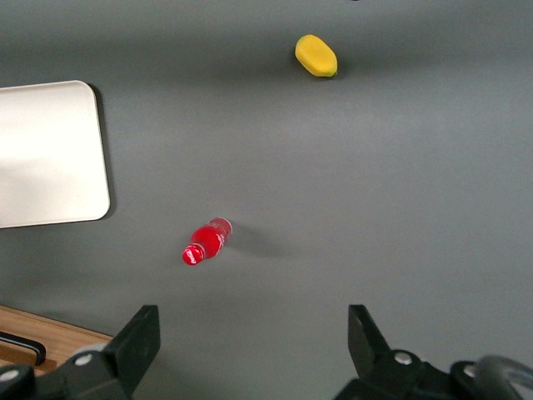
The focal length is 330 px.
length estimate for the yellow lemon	82mm.
